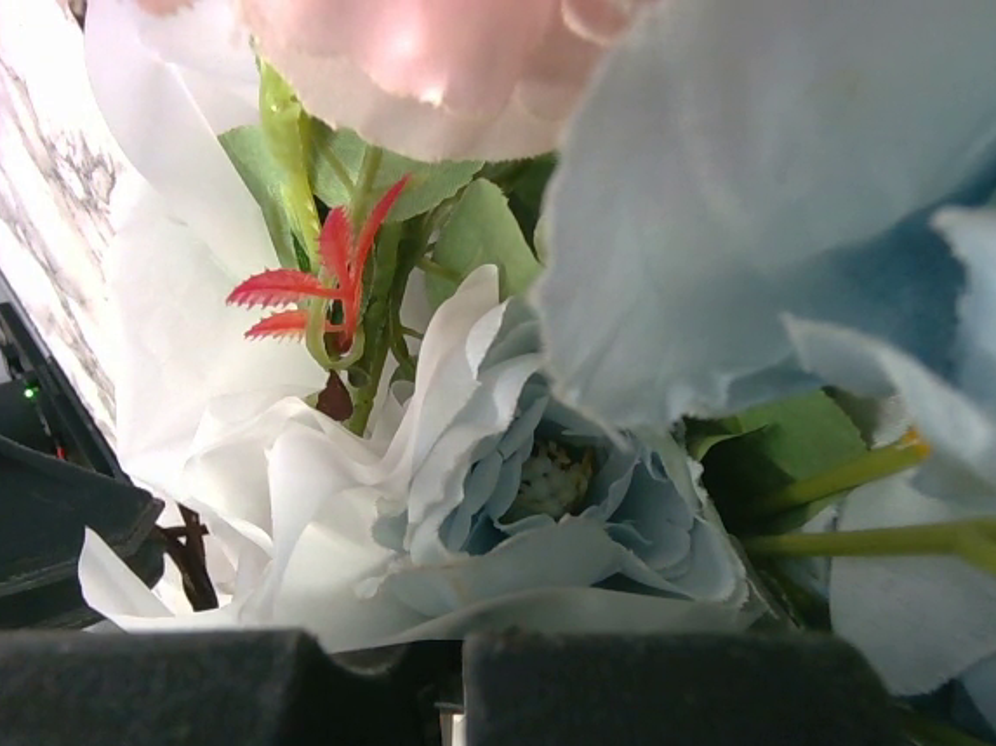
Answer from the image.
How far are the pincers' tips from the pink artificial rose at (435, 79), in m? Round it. about 0.11 meters
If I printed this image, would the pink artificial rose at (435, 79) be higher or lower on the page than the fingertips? higher
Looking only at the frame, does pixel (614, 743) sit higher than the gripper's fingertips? no
